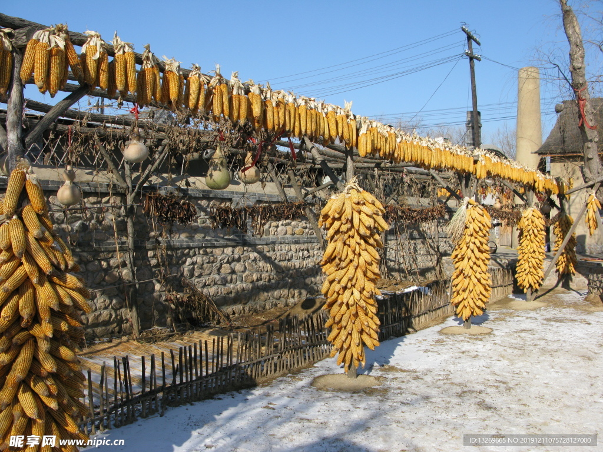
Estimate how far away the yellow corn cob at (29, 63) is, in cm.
339.6
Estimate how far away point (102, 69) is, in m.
3.93
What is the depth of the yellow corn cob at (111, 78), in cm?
405.5
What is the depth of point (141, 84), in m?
4.30
